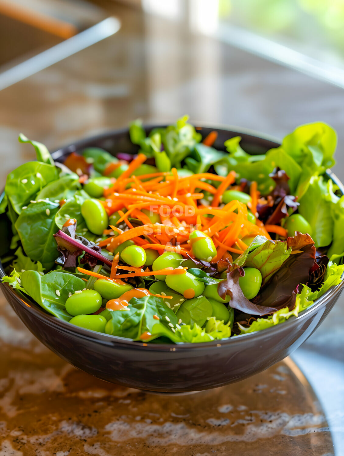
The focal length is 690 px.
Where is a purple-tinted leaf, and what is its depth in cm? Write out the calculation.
Location: (289, 273)
Endpoints: (270, 304), (311, 238)
Size in pixels = sqrt((311 - 270)**2 + (304 - 238)**2) = 78 px
Real size ~ 4.1 cm
Depth = focal length * real size / size in pixels = 690 * 4.1 / 78 = 36.3 cm
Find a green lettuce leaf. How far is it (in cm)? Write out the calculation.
Location: (317, 211)
Endpoints: (313, 177), (323, 246)
Size in pixels = sqrt((323 - 313)**2 + (246 - 177)**2) = 70 px
Real size ~ 4.2 cm
Depth = focal length * real size / size in pixels = 690 * 4.2 / 70 = 41.4 cm
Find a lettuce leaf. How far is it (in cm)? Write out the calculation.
Location: (300, 301)
Endpoints: (240, 333), (343, 271)
Size in pixels = sqrt((343 - 240)**2 + (333 - 271)**2) = 120 px
Real size ~ 6.0 cm
Depth = focal length * real size / size in pixels = 690 * 6.0 / 120 = 34.5 cm
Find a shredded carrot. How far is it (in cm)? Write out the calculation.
Location: (153, 273)
Endpoints: (116, 277), (185, 270)
Size in pixels = sqrt((185 - 116)**2 + (277 - 270)**2) = 69 px
Real size ~ 3.6 cm
Depth = focal length * real size / size in pixels = 690 * 3.6 / 69 = 36.0 cm
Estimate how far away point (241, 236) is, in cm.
38.6
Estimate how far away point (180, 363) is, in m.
0.321
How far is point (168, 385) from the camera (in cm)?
33.6
